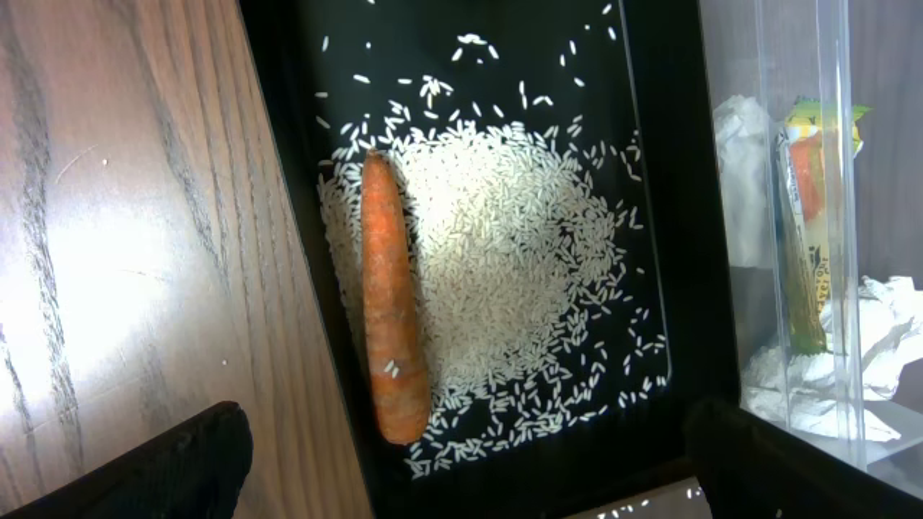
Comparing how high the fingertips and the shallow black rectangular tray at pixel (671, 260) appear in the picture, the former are lower.
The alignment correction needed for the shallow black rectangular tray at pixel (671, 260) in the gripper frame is 11.2 cm right and 3.9 cm down.
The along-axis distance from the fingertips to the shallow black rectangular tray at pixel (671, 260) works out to 15.7 cm.
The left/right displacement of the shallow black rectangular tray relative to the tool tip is 11.2 cm right.
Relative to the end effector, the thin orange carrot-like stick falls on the left.
